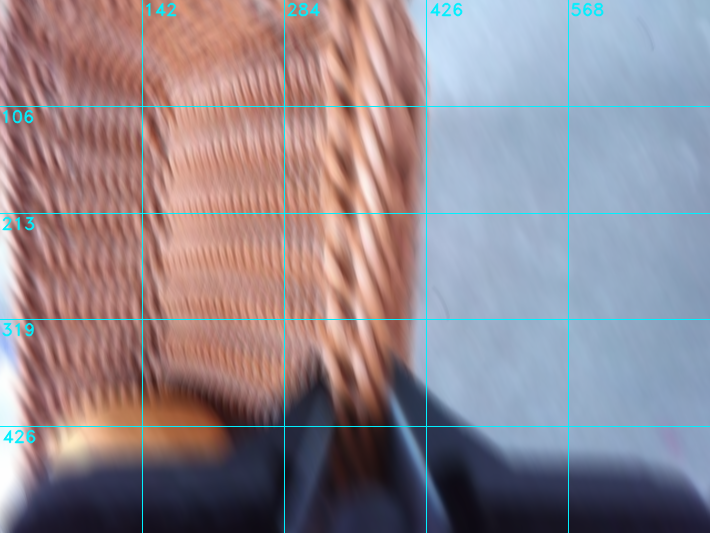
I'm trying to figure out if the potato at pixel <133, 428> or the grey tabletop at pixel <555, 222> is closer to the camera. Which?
The closer one is the potato.
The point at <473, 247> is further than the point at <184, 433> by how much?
by 17.4 centimeters
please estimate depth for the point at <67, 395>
Looks like 22.4 centimeters.
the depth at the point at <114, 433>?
It's about 19.3 centimeters away.
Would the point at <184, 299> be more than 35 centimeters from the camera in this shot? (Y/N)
N
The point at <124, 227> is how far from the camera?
Looks like 24.3 centimeters.
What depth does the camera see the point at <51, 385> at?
22.2 centimeters or so.
